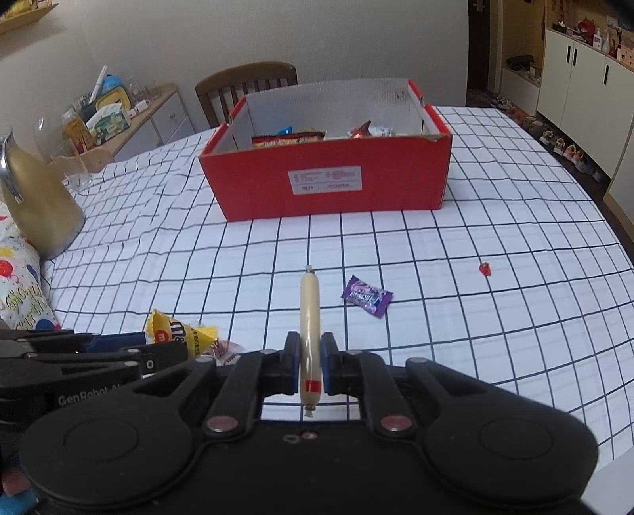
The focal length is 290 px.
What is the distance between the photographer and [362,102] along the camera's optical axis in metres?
0.42

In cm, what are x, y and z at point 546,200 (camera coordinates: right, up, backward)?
(34.0, 10.2, -31.8)

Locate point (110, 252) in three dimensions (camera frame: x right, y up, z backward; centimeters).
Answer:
(-32.2, 2.9, -39.6)

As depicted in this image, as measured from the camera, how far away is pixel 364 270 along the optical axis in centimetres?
29.8

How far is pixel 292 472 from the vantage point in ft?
0.14

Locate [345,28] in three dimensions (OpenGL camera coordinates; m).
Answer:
(0.131, 0.929, -0.846)

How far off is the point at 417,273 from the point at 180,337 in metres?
0.23

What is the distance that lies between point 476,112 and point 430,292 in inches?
19.25

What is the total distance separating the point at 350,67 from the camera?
3.225 ft

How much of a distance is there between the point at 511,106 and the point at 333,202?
8.903ft

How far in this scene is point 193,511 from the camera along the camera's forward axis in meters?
0.03

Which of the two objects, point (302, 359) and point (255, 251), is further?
point (255, 251)

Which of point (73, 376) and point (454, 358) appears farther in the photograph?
point (454, 358)

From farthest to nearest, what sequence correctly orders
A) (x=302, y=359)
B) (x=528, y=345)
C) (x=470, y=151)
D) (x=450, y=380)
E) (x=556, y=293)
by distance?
(x=470, y=151) > (x=556, y=293) > (x=528, y=345) > (x=302, y=359) > (x=450, y=380)

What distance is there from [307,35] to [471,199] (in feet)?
3.26

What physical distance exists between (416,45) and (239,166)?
111.4 centimetres

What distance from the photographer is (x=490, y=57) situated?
1.93m

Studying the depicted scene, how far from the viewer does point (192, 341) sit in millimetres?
191

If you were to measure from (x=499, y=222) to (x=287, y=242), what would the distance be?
26.2 cm

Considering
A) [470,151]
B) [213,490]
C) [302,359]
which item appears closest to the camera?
[213,490]

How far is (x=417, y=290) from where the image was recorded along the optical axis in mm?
273

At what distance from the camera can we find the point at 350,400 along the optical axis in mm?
221

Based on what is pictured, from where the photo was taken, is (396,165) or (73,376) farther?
(396,165)
